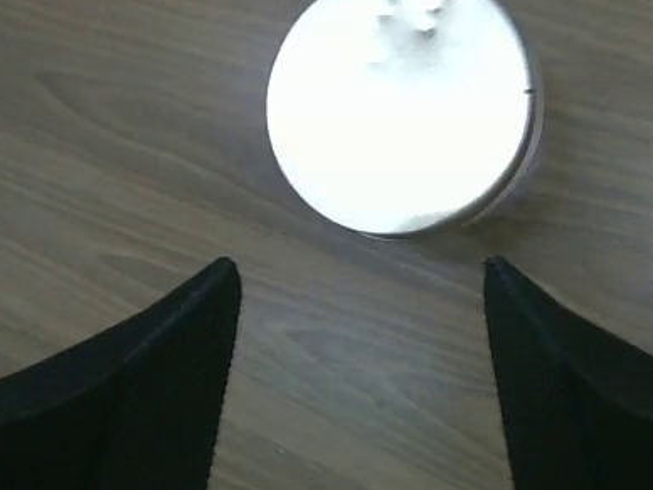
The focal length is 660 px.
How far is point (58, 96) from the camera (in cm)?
30.3
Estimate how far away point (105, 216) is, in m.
0.292
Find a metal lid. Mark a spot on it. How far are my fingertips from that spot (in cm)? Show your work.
Where the fingertips would meet: at (357, 274), depth: about 14.9 cm
Metal lid: at (401, 86), depth: about 18.6 cm
Ahead = object depth - fingertip depth = 18.6 - 14.9 = 3.7 cm
Right of the fingertips: about 1.1 cm
Down from the fingertips: about -4.8 cm
Straight-line distance = sqrt(ahead^2 + right^2 + down^2) = sqrt(3.7^2 + 1.1^2 + (-4.8)^2) = 6.2 cm
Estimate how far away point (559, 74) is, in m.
0.240
